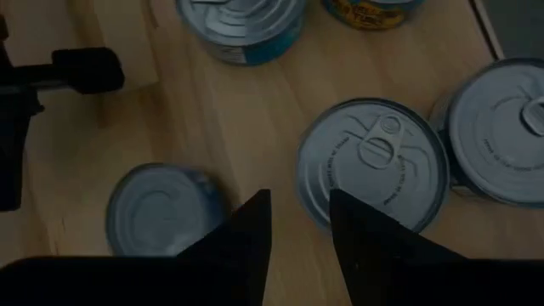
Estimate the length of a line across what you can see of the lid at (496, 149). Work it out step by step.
Physical size ≈ 7.4 cm
Edge pixels: (496, 63), (496, 198)
Apparent size = 198 - 63 = 135 px
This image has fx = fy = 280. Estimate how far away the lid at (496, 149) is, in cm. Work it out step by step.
Distance from the camera = focal length * physical size / apparent size = 280 * 7.4 / 135 = 15.3 cm
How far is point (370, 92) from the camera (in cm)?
19.8
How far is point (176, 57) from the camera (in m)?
0.257
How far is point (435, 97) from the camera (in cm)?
19.4
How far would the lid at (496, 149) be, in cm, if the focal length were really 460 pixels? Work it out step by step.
Distance from the camera = focal length * physical size / apparent size = 460 * 7.4 / 135 = 25.2 cm
